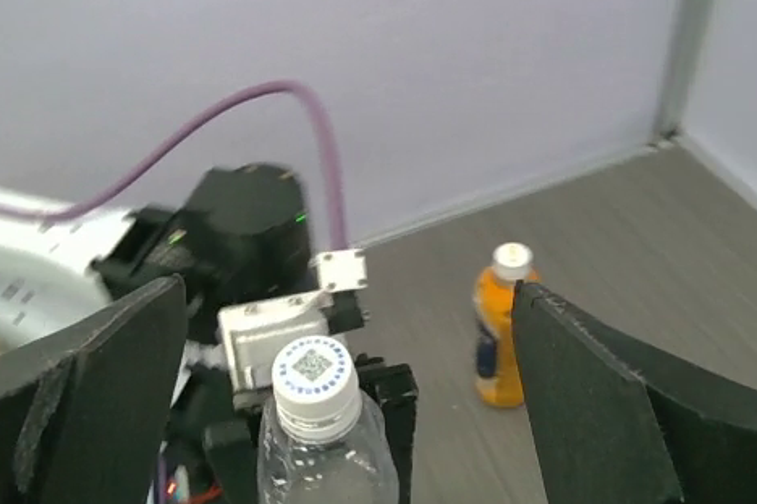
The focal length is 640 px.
If the white cap at pixel 316,388 and the orange bottle at pixel 500,385 are sorted by x with reverse=False, which ends up last, the white cap at pixel 316,388 or the orange bottle at pixel 500,385? -> The orange bottle.
Would nudging the white cap at pixel 316,388 rightward in the camera's view give it more room from the orange bottle at pixel 500,385? -> No.
